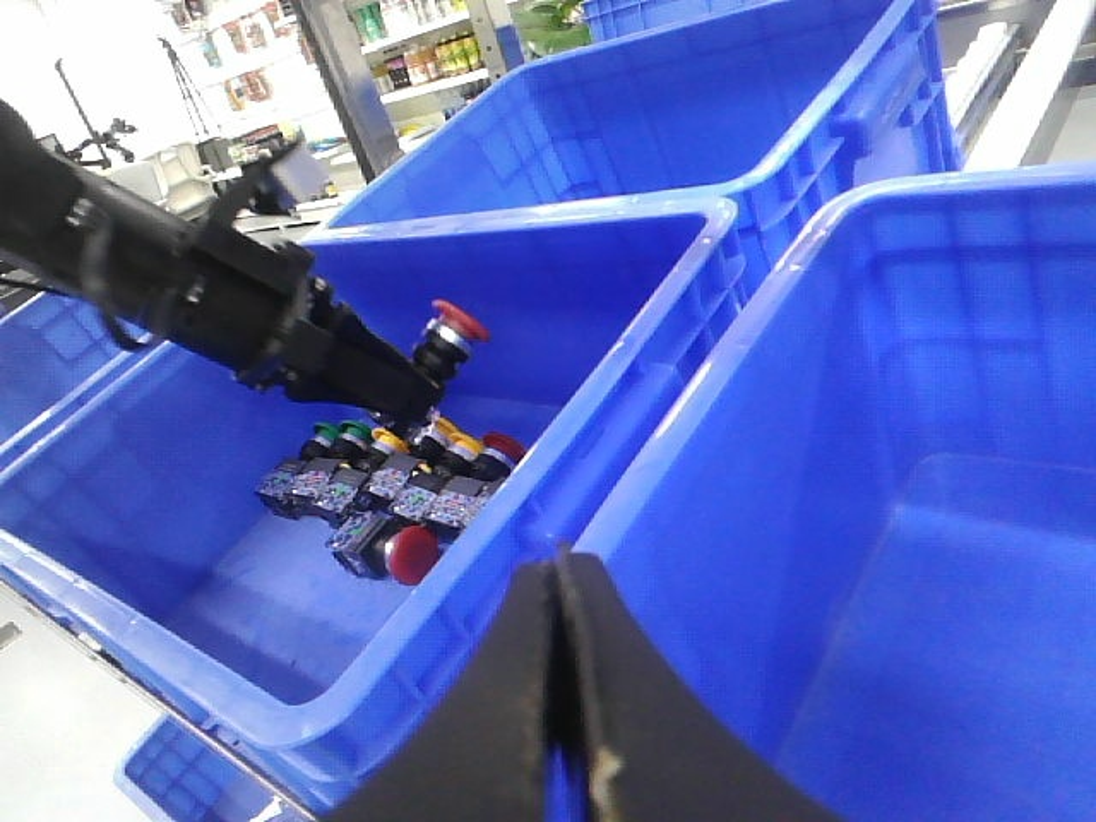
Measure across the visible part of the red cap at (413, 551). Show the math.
Physical span ≈ 3.7 cm
Edge pixels: (391, 574), (432, 533)
Span in pixels = √((432 - 391)² + (574 - 533)²) = 58 px
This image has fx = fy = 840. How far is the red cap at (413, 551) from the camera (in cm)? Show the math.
Depth = focal length · physical span / span in pixels = 840 · 3.7 / 58 = 53.6 cm
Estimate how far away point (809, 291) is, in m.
0.360
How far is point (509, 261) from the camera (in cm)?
55.0
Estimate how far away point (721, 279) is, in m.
0.418
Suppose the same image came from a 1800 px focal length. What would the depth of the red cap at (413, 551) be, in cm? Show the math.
Depth = focal length · physical span / span in pixels = 1800 · 3.7 / 58 = 114.8 cm
